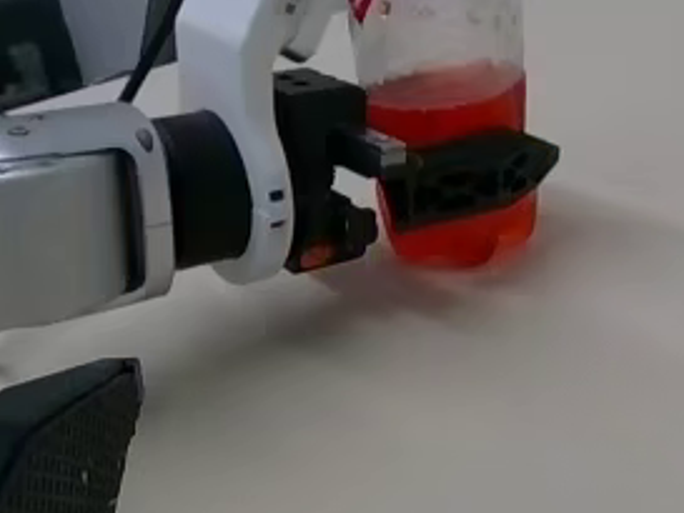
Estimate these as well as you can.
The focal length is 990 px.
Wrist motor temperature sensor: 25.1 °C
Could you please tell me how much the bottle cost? Sorry, the photo can't tell me that.
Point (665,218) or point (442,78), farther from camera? point (665,218)
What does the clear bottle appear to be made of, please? It appears to be made of clear plastic.
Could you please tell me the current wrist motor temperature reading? The wrist motor temperature reading is 25.1 °C.
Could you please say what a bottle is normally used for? Holding and storing liquids.
